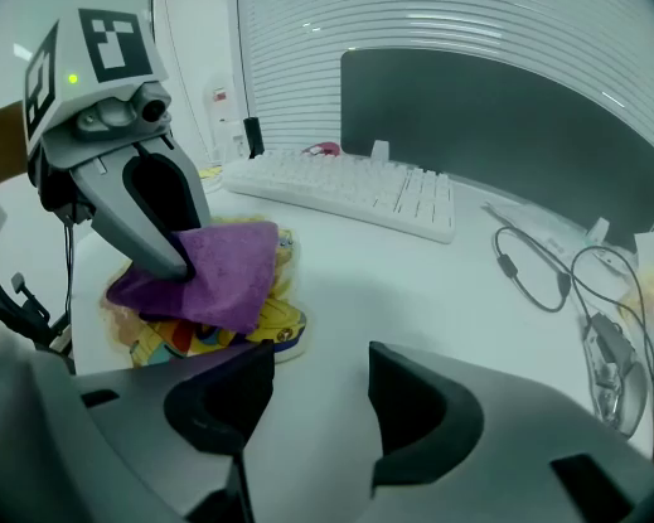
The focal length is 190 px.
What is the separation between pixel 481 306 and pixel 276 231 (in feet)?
0.60

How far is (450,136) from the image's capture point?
29.7 centimetres

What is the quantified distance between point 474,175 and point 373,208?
0.30 metres

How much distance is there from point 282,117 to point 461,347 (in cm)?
66.5

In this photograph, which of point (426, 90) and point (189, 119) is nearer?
point (426, 90)

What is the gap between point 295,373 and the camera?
0.10 metres

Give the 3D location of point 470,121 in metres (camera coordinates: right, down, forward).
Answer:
(0.276, -0.256, 0.258)

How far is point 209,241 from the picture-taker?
0.378 ft

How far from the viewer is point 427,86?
25.4 cm

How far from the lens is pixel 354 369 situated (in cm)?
10.8

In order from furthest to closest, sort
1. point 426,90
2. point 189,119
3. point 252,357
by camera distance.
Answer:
point 189,119
point 426,90
point 252,357

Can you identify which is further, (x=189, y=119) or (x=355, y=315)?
(x=189, y=119)

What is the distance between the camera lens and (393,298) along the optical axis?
0.480ft

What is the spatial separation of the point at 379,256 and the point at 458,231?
0.410 feet

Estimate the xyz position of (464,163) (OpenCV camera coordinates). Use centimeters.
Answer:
(28.4, -19.5, 31.5)

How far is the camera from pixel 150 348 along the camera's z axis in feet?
0.34

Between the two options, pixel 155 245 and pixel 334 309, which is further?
pixel 334 309

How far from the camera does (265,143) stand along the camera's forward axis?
0.58m

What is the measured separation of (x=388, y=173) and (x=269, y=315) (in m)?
0.24

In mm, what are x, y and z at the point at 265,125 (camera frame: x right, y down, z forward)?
(-205, -458, 532)

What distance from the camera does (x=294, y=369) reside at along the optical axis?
0.11 meters

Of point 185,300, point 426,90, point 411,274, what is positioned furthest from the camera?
point 426,90

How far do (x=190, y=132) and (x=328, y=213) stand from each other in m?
1.77
